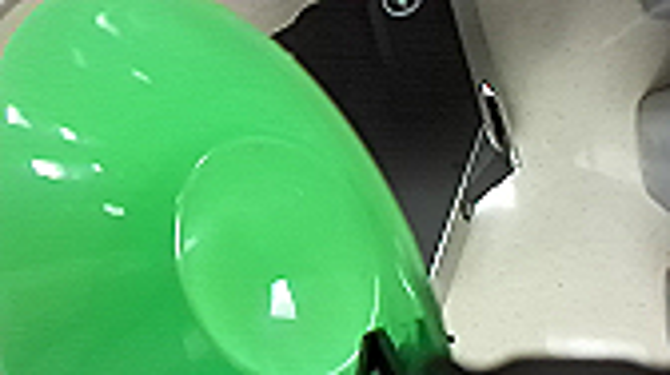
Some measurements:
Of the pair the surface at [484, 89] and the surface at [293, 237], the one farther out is the surface at [484, 89].
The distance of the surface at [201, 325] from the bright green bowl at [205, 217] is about 2.2 inches.
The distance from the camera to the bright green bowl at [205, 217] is 7.1 inches.
